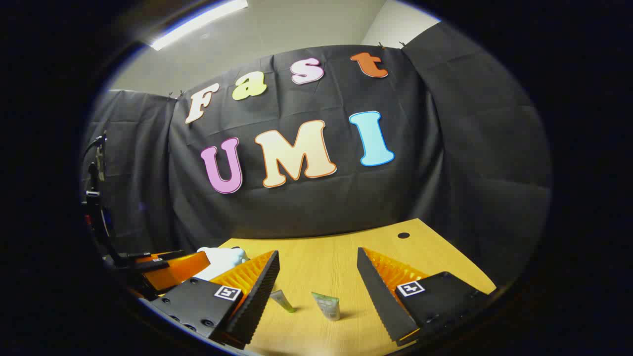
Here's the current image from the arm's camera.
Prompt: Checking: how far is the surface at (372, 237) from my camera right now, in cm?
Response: roughly 66.9 cm

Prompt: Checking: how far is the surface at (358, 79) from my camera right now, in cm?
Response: roughly 68.3 cm

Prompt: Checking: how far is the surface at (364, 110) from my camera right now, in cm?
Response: roughly 70.4 cm

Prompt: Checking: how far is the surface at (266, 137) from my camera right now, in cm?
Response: roughly 75.4 cm

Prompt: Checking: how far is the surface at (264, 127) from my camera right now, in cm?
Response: roughly 75.2 cm

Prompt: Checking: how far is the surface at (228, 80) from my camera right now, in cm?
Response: roughly 71.2 cm

